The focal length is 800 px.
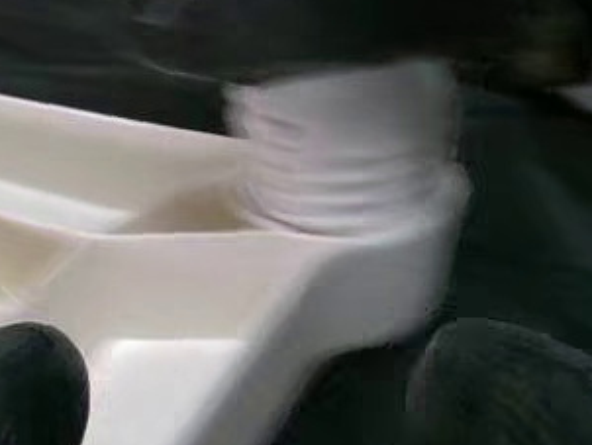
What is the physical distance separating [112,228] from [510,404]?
0.13 m

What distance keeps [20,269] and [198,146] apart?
1.92 inches

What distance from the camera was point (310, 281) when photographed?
16.0 cm

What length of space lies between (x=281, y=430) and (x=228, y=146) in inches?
2.49

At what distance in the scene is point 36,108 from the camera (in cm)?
19.6

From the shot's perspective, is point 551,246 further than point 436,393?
Yes

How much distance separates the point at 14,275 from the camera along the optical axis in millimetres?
173

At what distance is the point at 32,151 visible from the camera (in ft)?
0.66

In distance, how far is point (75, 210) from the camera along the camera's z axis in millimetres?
195

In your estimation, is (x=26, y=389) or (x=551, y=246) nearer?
(x=26, y=389)

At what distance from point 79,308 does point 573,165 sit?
14.6 centimetres

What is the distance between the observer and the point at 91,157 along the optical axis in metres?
0.19

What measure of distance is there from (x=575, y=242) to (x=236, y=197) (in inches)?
3.44

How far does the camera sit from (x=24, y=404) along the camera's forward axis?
0.08 metres

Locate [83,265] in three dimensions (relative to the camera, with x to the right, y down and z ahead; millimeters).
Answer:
(-45, 9, 167)

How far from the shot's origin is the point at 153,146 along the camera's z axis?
0.18m

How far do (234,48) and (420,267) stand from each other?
0.218 feet

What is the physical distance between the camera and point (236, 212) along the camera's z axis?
178 mm

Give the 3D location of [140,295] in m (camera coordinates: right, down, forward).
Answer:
(-0.032, 0.015, 0.164)

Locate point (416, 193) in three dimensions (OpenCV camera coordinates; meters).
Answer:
(0.024, -0.006, 0.167)
